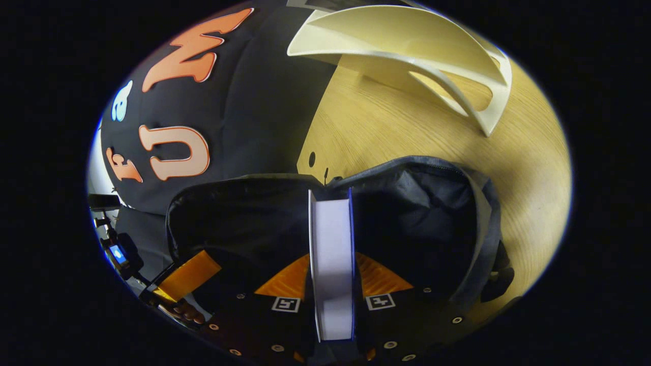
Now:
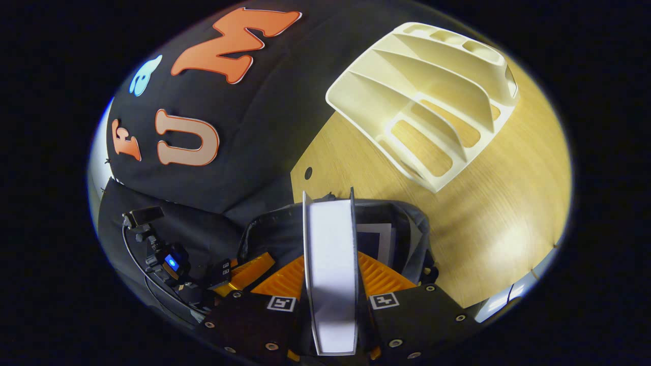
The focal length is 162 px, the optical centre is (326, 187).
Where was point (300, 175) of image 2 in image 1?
[305, 163]
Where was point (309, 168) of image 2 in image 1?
[312, 153]
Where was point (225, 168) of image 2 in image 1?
[223, 171]
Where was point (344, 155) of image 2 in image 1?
[344, 126]
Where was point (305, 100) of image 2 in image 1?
[286, 78]
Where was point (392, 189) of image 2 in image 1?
[417, 150]
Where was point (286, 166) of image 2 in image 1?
[289, 158]
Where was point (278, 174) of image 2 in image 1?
[283, 168]
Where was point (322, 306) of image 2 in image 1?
on the gripper
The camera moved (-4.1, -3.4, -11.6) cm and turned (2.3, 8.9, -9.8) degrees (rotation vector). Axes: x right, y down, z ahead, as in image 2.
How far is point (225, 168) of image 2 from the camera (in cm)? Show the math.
Same point in image 1: (223, 171)
Lens distortion: too large to triangulate
Depth by eye ≈ 61.3 cm
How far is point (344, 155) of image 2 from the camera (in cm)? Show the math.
Same point in image 1: (344, 126)
Lens distortion: too large to triangulate
Depth by eye ≈ 48.8 cm
